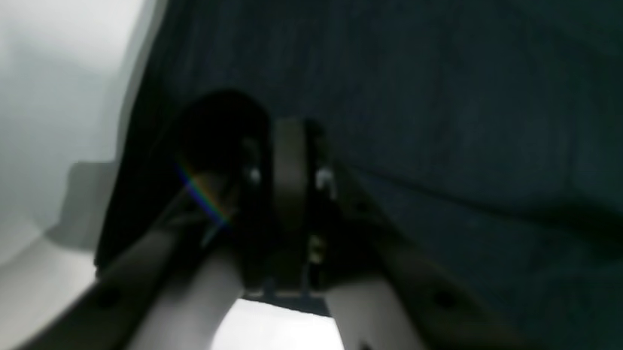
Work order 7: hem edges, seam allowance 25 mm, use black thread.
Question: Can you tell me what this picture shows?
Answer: A dark piece of cloth lies spread over a pale surface, with a blurry dark gripper in front of it and a faint rainbow streak near the middle.

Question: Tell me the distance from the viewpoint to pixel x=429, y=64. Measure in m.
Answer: Pixel x=429, y=64 sits about 0.231 m away.

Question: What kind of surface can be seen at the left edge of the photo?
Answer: It is a plain, pale white or grey surface with some shadow on it.

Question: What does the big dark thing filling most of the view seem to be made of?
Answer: Fabric

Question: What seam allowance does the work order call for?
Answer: The work order calls for a seam allowance of 25 mm.

